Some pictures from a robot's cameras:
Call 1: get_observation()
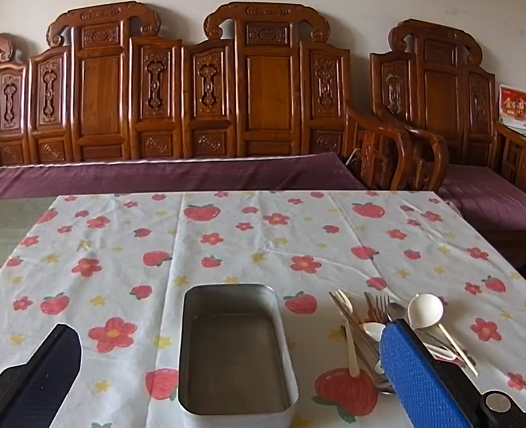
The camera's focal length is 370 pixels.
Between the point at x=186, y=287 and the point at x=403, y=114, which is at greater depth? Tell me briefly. Looks like the point at x=403, y=114.
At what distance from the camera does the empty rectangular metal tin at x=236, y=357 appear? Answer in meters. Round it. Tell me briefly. Around 0.5 metres.
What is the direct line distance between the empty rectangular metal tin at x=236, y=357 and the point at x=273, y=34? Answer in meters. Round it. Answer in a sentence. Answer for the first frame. The distance is about 1.4 metres.
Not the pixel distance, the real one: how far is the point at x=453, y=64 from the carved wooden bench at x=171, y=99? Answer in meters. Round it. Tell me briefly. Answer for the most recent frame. Estimated: 1.3 metres.
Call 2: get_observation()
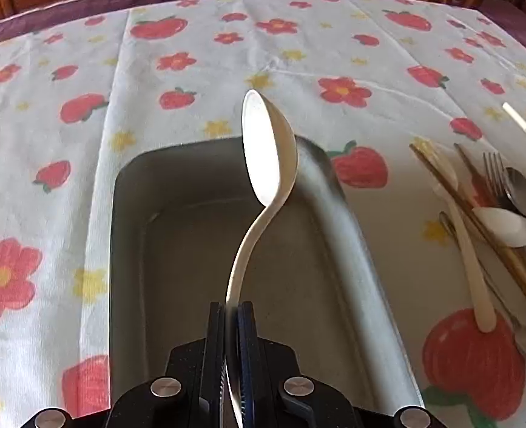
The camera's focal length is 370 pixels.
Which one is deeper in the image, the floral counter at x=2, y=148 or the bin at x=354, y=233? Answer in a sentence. The floral counter is further.
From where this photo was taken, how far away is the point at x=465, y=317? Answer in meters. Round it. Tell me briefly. Roughly 0.2 metres from the viewpoint.
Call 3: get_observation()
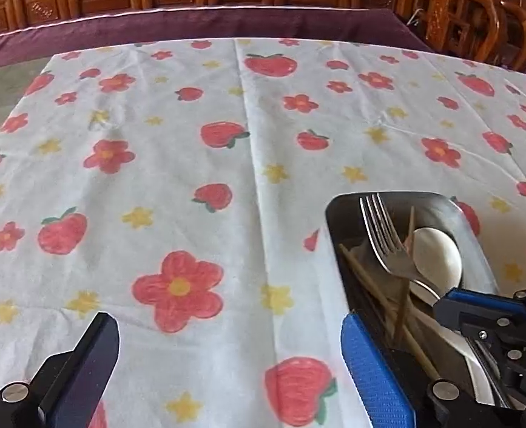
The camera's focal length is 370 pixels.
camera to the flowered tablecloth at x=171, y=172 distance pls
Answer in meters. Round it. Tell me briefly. About 0.4 metres.
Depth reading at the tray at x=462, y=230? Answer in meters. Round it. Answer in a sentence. I'd say 0.3 metres.
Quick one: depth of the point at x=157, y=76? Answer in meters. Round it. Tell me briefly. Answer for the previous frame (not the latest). 0.4 metres, roughly.
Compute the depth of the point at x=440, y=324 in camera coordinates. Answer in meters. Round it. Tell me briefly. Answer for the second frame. 0.2 metres from the camera.
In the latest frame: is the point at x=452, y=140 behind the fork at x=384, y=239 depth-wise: Yes.
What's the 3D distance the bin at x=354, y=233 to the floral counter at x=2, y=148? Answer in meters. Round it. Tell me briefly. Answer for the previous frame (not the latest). Just about 0.3 metres.
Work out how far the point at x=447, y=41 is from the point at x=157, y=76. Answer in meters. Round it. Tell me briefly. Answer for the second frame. About 0.4 metres.
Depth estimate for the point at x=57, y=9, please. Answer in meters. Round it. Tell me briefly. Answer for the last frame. 1.0 metres.
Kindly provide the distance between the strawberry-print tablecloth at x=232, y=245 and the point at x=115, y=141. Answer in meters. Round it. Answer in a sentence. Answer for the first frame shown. The distance is about 1.0 metres.
